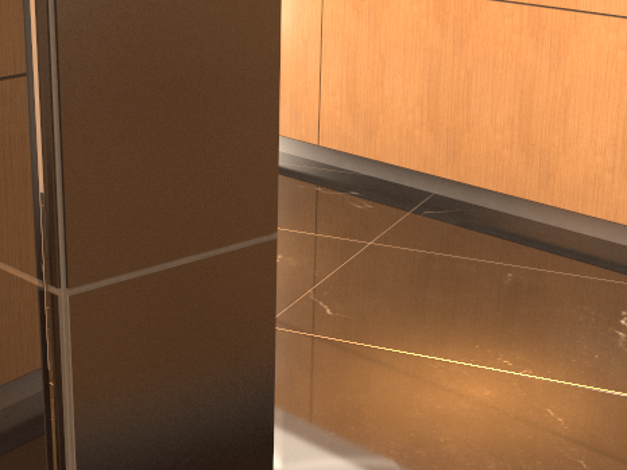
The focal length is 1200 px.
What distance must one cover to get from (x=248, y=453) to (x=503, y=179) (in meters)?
3.46

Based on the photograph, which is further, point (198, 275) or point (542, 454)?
point (542, 454)

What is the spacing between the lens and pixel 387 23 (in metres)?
5.53

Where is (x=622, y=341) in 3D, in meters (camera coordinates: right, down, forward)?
(1.03, 0.35, 3.94)

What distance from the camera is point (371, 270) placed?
4.55 metres

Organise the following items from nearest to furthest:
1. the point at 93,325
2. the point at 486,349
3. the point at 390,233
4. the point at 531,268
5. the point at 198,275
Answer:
the point at 93,325, the point at 198,275, the point at 486,349, the point at 531,268, the point at 390,233

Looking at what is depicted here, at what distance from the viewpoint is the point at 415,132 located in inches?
218

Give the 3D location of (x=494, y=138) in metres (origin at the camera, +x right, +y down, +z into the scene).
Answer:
(0.79, -0.43, 5.23)

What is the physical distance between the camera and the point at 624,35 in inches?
184

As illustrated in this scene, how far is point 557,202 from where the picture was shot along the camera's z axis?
16.6 feet

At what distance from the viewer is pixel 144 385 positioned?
1.77 meters

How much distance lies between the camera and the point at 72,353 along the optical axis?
166 centimetres

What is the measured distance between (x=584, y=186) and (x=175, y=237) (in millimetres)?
3476

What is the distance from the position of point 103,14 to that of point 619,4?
11.5ft

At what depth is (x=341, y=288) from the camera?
14.3 feet

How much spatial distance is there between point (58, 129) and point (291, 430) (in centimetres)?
186

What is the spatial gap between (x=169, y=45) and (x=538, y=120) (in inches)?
141

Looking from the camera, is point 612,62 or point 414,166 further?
point 414,166

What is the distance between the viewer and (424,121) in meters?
5.49

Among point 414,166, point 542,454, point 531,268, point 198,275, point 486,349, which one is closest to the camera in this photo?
point 198,275

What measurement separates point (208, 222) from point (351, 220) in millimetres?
3396

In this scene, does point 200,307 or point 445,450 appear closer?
point 200,307

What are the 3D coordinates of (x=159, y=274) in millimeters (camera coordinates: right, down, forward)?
(-222, 57, 1739)
